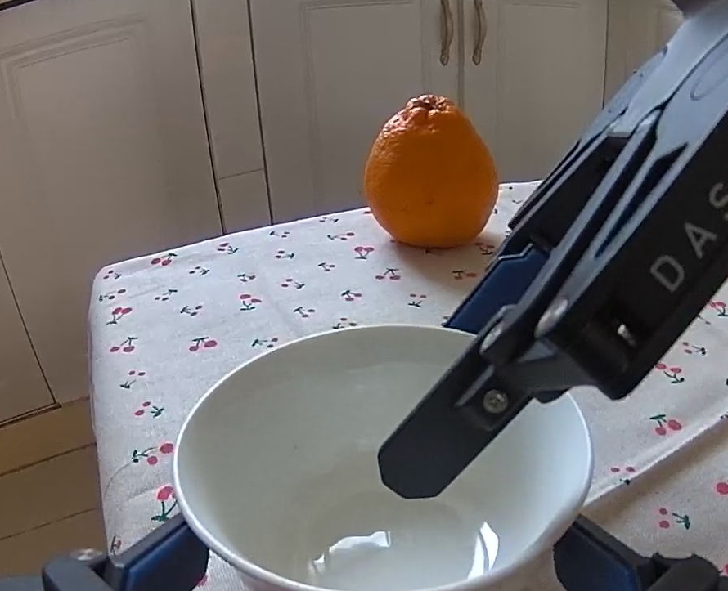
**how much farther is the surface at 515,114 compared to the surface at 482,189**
79.9 centimetres

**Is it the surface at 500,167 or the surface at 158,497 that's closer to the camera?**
the surface at 158,497

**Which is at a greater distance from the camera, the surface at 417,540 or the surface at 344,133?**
the surface at 344,133

